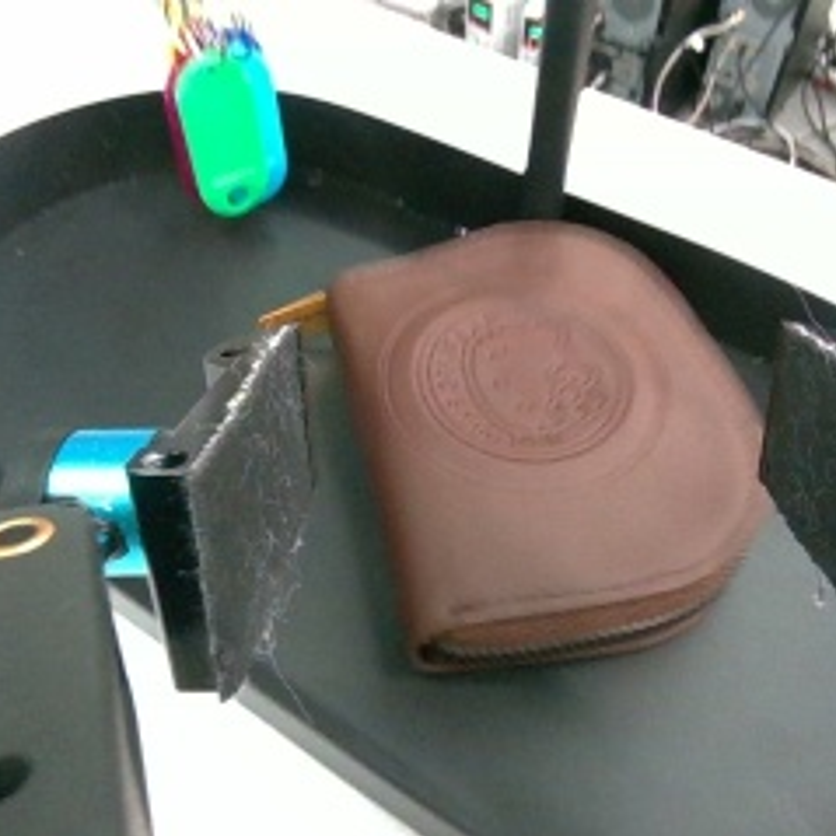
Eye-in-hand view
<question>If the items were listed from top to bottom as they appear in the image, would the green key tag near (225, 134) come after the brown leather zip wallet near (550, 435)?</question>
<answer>no</answer>
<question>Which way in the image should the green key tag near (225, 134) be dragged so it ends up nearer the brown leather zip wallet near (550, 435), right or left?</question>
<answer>right</answer>
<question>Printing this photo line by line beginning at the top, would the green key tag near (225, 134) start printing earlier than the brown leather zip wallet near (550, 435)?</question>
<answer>yes</answer>
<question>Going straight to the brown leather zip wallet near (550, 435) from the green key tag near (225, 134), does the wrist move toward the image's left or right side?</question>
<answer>right</answer>
